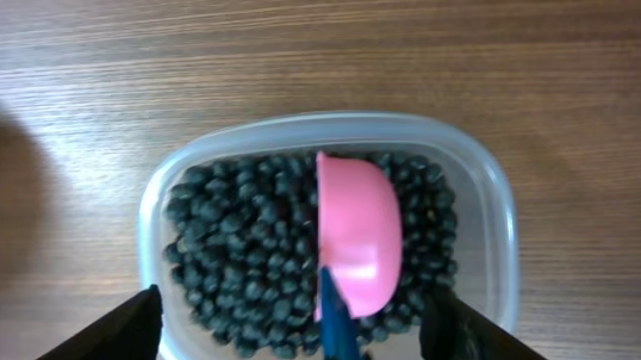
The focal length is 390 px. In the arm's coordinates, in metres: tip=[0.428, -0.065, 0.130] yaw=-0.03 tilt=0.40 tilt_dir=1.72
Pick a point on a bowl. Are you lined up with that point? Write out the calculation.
Bowl: pixel (353, 131)
Where the gripper would land: (311, 237)
Gap right in the picture ~ 0.018 m
Gap up in the picture ~ 0.049 m
Picture right, in the arm's axes = (cos(yaw), sin(yaw)) = (cos(-0.03), sin(-0.03)) = (1.000, -0.030)
Picture up, in the arm's axes = (-sin(yaw), cos(yaw)) = (0.030, 1.000)
Move = gap right * picture right + gap up * picture up = 0.018 * (1.000, -0.030) + 0.049 * (0.030, 1.000) = (0.019, 0.048) m
New position = tip + move = (0.428, -0.065) + (0.019, 0.048) = (0.447, -0.017) m
Length of the move = sqrt(0.019**2 + 0.048**2) = 0.052 m
Lined up (within 0.02 m)? 0.052 >= 0.02, so no
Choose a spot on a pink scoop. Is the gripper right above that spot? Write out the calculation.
Pink scoop: pixel (361, 223)
Where the gripper would land: (311, 237)
Gap right in the picture ~ 0.021 m
Gap up in the picture ~ 0.011 m
Picture right, in the arm's axes = (cos(yaw), sin(yaw)) = (cos(-0.03), sin(-0.03)) = (1.000, -0.030)
Picture up, in the arm's axes = (-sin(yaw), cos(yaw)) = (0.030, 1.000)
Move = gap right * picture right + gap up * picture up = 0.021 * (1.000, -0.030) + 0.011 * (0.030, 1.000) = (0.021, 0.010) m
New position = tip + move = (0.428, -0.065) + (0.021, 0.010) = (0.449, -0.055) m
Length of the move = sqrt(0.021**2 + 0.010**2) = 0.023 m
Lined up (within 0.02 m)? 0.023 >= 0.02, so no
